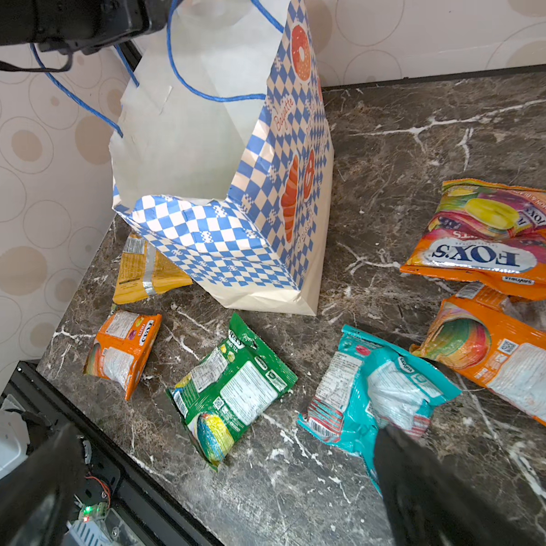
**If we only count the gripper's forward direction, how far is the checkered paper bag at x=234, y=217 from the fingertips, in centimetres? Digits only.**
17.4

**If we only count the gripper's forward direction, how far is the slippery teal packet from the fingertips, in centimetres? Digits only.**
18.9

**Is the target, the slippery teal packet, left or right of where the fingers are?**
right

**For alignment with the checkered paper bag, how should the TCP move sideways and vertically in the tool frame, in centimetres? Digits only. Positive means right and down.**
[0.3, -1.4]

